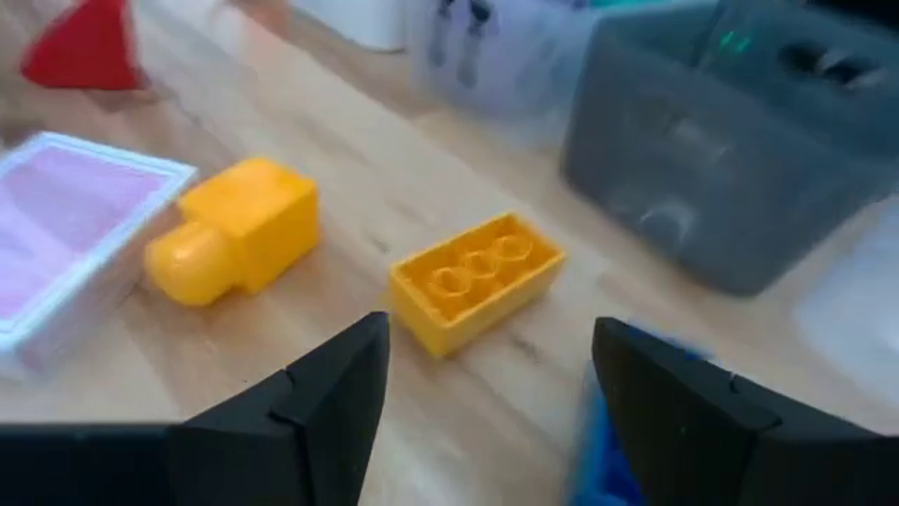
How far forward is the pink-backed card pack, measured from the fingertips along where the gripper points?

roughly 5.6 cm

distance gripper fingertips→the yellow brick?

roughly 5.8 cm

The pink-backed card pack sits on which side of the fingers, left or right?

left

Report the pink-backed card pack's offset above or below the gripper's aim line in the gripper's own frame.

1.1 cm up

